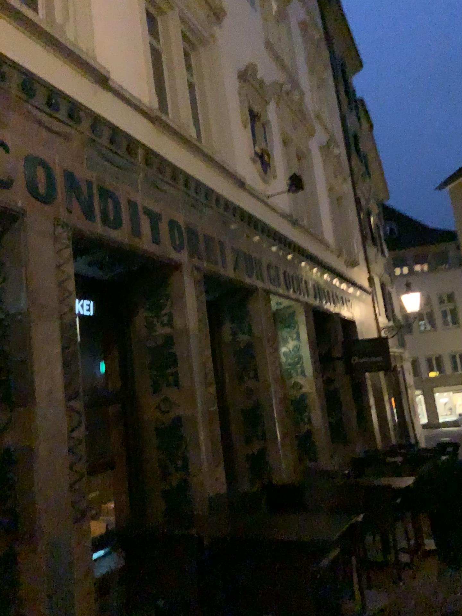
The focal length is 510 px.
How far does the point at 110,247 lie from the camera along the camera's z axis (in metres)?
3.91

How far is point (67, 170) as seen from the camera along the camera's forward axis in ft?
11.5

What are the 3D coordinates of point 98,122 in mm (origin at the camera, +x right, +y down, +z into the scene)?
(-1017, -1384, 3949)

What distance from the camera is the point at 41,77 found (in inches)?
135

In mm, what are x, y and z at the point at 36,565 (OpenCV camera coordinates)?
(-1032, 1406, 2713)

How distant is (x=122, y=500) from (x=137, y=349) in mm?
1369

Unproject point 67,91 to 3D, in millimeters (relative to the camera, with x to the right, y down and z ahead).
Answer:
(-1166, -1506, 3658)

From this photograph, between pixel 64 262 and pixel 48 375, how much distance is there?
77 centimetres

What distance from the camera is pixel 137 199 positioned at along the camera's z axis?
4.24 meters

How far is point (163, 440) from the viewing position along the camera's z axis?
4.45 m

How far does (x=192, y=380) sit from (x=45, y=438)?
1788 mm

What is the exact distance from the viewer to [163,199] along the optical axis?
4574 millimetres

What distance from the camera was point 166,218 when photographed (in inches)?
179

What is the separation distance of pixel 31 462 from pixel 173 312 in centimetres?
198

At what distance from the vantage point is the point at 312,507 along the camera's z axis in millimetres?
4297

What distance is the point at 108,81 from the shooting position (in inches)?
161
